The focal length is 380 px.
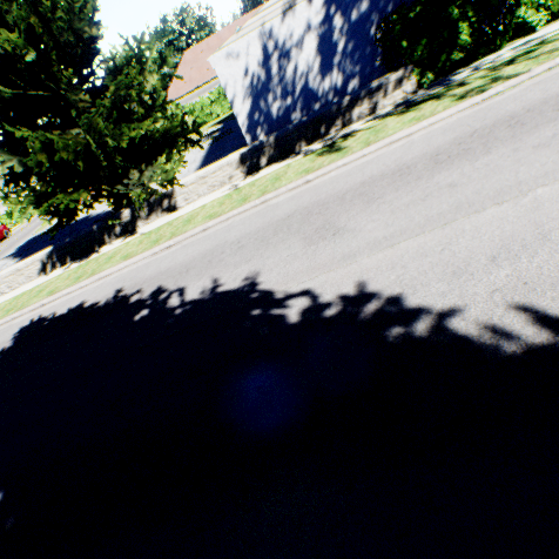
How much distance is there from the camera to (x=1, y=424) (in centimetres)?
548

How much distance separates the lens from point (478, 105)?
864 cm

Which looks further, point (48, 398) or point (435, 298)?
point (48, 398)

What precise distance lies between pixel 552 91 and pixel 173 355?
8121 millimetres

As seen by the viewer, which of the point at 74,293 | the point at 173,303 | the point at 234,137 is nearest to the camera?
the point at 173,303

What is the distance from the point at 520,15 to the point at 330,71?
5.46m

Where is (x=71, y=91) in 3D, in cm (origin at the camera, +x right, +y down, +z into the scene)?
(-591, -527, 1058)

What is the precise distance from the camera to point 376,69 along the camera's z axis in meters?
14.2

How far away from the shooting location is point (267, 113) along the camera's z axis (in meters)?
14.5

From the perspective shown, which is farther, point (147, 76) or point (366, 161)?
point (147, 76)

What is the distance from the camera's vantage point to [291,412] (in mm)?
3505

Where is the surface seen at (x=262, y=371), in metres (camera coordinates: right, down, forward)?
(-0.20, 1.05, 4.15)

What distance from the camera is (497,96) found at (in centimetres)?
857

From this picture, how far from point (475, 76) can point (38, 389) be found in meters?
11.9

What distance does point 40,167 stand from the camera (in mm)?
11375

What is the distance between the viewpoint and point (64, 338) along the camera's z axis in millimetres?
7404

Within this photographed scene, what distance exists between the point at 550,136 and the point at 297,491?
6.19m

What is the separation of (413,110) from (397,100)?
1683mm

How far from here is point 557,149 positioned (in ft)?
18.5

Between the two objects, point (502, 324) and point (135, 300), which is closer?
point (502, 324)

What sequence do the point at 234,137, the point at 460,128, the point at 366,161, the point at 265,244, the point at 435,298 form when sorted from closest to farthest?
1. the point at 435,298
2. the point at 265,244
3. the point at 460,128
4. the point at 366,161
5. the point at 234,137

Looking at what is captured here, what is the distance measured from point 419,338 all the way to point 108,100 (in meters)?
10.7

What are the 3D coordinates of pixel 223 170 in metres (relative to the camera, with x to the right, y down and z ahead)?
(-1.77, -3.29, 11.81)
